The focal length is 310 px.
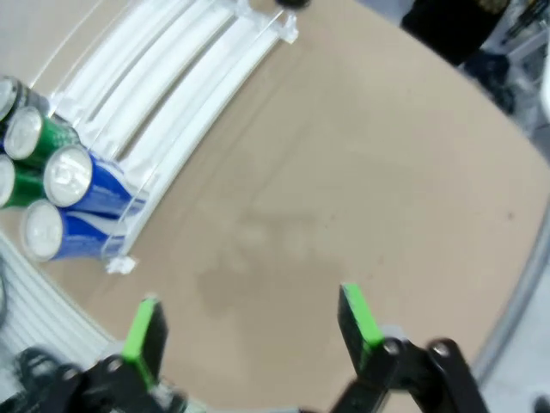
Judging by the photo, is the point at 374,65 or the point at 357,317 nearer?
the point at 357,317

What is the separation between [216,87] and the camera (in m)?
0.358

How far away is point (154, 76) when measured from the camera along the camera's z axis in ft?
1.170

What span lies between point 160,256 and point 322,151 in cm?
23.1

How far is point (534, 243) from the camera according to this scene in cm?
37.7

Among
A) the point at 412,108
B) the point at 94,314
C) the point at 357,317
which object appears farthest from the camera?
the point at 412,108

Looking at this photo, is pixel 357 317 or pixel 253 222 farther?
pixel 253 222

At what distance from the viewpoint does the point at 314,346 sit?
35.1 cm

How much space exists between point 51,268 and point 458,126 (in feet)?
1.958

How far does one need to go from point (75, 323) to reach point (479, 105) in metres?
0.786

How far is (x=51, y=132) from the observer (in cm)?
22.8

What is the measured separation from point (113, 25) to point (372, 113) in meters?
0.402

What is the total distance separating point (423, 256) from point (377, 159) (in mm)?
135

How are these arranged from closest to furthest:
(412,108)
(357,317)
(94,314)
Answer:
(357,317)
(94,314)
(412,108)

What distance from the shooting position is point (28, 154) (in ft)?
0.692

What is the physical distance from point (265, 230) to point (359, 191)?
0.396ft

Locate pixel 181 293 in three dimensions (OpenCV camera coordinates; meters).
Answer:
(-0.110, 0.094, 0.349)

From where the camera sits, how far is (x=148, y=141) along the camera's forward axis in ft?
1.151

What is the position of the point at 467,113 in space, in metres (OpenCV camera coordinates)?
(0.280, -0.147, 0.380)

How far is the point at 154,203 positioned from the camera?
1.145 feet

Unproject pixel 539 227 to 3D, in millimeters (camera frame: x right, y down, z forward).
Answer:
(426, 22, 375)

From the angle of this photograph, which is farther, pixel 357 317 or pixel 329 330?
pixel 329 330

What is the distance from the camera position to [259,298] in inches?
13.87
